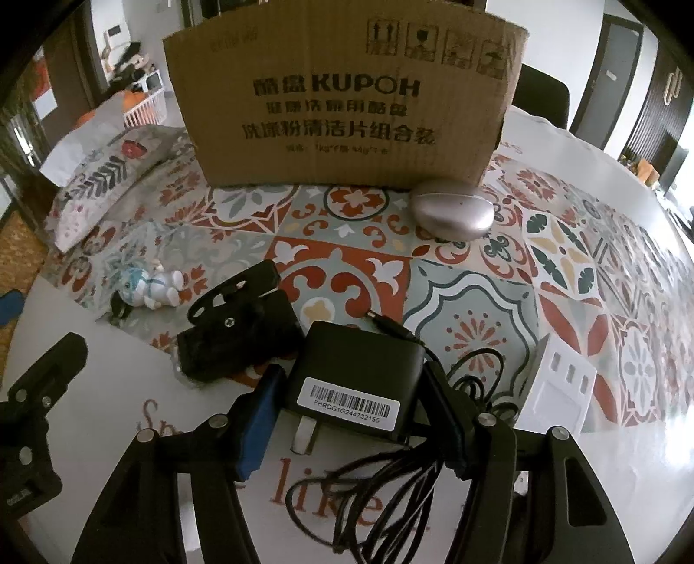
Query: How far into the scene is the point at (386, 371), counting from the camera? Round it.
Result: 10 cm
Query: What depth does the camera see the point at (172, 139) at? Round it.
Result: 24 cm
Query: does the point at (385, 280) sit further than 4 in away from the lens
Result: yes
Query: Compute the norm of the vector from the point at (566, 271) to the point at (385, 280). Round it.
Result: 15 cm
